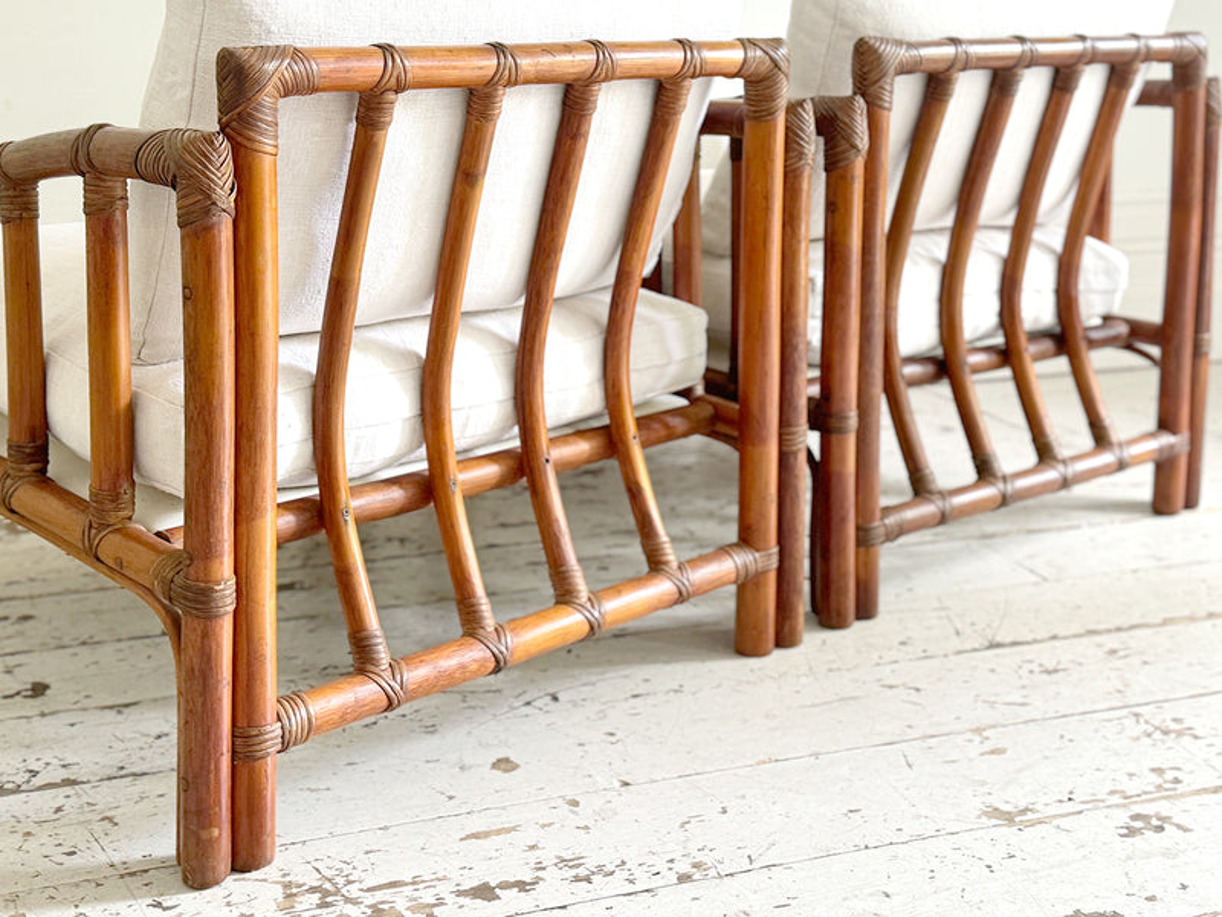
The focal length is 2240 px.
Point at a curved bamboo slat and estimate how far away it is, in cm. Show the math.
Location: (336, 385)
Opposite edges: (355, 665), (364, 97)
Size in the image = sqrt((364 - 355)**2 + (665 - 97)**2) = 568 px
Real size ~ 52.0 cm
Depth = focal length * real size / size in the image = 2240 * 52.0 / 568 = 205.1 cm
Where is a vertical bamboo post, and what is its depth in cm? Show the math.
Location: (254, 425)
Opposite edges: (254, 865), (266, 46)
Size in the image = sqrt((266 - 254)**2 + (865 - 46)**2) = 819 px
Real size ~ 70.6 cm
Depth = focal length * real size / size in the image = 2240 * 70.6 / 819 = 193.1 cm
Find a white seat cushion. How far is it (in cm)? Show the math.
Location: (976, 288)
Opposite edges: (704, 303), (1126, 275)
Size in the image = sqrt((1126 - 704)**2 + (303 - 275)**2) = 423 px
Real size ~ 51.0 cm
Depth = focal length * real size / size in the image = 2240 * 51.0 / 423 = 270.1 cm
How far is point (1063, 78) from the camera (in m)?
2.553
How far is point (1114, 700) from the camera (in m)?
2.359
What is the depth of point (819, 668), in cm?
244.3
